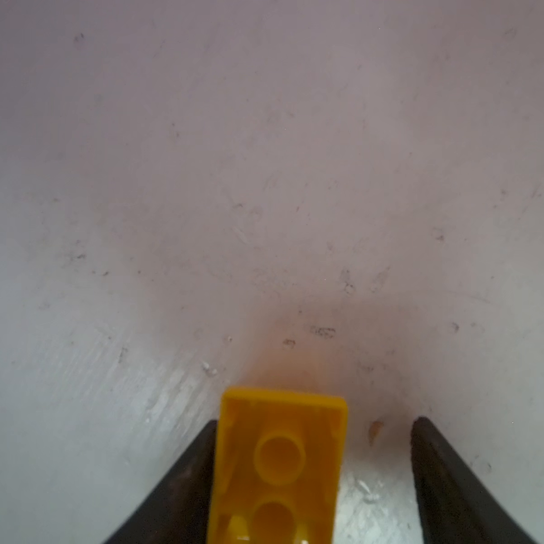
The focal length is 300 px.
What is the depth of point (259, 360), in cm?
9.8
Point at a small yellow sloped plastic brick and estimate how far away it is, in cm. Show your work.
Position in the image: (255, 467)
Endpoints: (214, 464), (338, 476)
Apparent size = √((338 - 214)² + (476 - 464)²) = 125 px
Physical size ≈ 3.1 cm
Depth = focal length × physical size / apparent size = 300 × 3.1 / 125 = 7.4 cm
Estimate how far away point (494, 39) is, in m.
0.10
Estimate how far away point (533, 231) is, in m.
0.10
